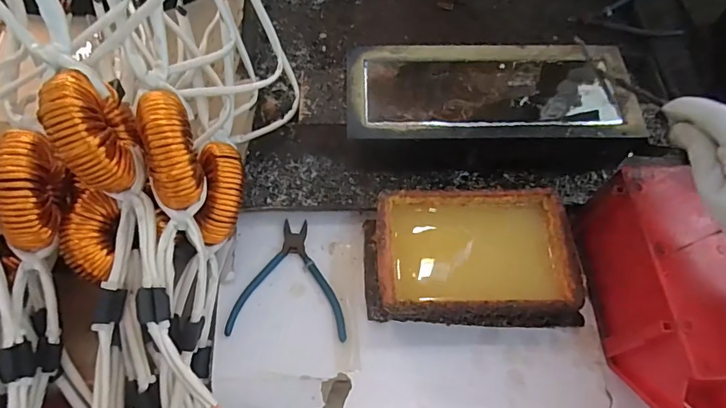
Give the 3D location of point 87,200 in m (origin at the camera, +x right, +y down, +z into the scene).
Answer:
(-0.274, -0.004, 0.464)

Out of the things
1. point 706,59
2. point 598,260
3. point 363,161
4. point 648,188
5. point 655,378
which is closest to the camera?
point 655,378

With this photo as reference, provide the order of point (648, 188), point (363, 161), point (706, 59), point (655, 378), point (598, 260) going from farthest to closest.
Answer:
point (706, 59) → point (363, 161) → point (598, 260) → point (648, 188) → point (655, 378)

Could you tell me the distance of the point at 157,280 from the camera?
441mm

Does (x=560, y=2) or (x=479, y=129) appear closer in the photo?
(x=479, y=129)

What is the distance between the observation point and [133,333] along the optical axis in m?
0.461

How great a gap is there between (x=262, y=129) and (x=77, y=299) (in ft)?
0.939

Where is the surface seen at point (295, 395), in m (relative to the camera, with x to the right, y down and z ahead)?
(-0.070, 0.196, 0.478)

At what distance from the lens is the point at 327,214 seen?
1.848ft

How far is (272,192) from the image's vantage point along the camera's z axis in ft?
1.913

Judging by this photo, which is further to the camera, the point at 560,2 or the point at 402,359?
the point at 560,2

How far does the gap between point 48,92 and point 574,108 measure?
1.765 feet

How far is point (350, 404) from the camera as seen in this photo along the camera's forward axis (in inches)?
18.23

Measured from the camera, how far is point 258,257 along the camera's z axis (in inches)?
21.15

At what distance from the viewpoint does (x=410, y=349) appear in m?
0.493

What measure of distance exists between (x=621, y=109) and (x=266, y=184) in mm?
435

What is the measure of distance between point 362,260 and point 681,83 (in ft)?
1.906

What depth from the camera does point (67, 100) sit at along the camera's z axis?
39.3 cm

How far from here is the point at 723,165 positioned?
1.181ft

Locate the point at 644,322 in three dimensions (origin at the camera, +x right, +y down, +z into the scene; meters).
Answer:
(0.262, 0.111, 0.434)

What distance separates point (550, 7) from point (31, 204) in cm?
74.7

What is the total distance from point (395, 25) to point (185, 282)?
482 millimetres

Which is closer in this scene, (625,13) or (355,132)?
(355,132)
